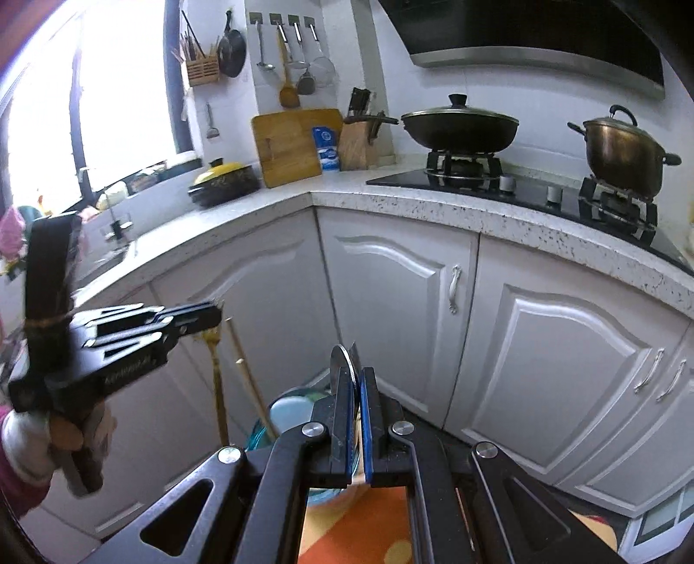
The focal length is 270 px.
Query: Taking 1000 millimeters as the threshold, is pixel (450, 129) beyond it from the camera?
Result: No.
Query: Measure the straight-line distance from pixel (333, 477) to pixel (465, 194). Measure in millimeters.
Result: distance from pixel (333, 477) to pixel (465, 194) is roughly 516 millimeters
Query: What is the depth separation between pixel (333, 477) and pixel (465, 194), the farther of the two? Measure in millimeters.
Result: The depth of pixel (465, 194) minus the depth of pixel (333, 477) comes out to 380 millimeters.
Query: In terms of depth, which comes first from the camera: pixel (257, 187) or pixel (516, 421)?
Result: Comparing pixel (257, 187) and pixel (516, 421), the smaller distance from the camera belongs to pixel (516, 421).
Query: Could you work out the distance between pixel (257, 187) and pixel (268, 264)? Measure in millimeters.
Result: Taking depth into account, pixel (257, 187) and pixel (268, 264) are 413 millimeters apart.
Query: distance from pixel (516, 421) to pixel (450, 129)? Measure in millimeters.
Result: Pixel (450, 129) lies at a distance from pixel (516, 421) of about 723 millimeters.
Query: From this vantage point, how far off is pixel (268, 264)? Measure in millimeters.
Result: The depth of pixel (268, 264) is 662 millimeters.
